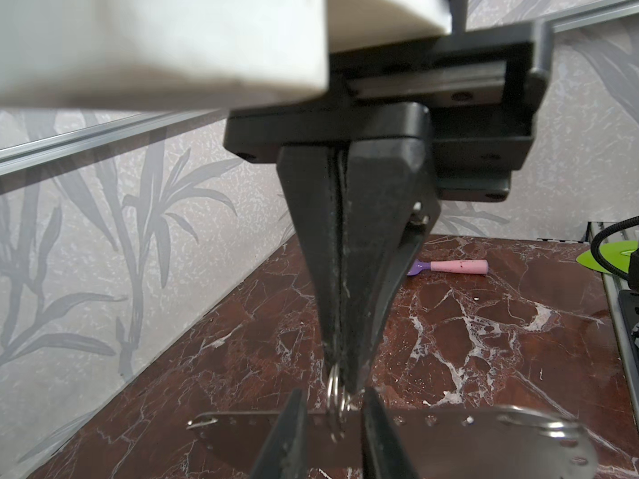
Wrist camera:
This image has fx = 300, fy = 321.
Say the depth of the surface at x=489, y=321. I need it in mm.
474 mm
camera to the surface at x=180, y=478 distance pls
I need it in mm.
405 mm
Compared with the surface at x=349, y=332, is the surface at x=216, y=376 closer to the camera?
no
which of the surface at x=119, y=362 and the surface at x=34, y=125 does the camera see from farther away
the surface at x=119, y=362
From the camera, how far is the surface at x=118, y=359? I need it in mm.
596 mm
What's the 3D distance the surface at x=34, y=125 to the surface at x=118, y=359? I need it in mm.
396 mm
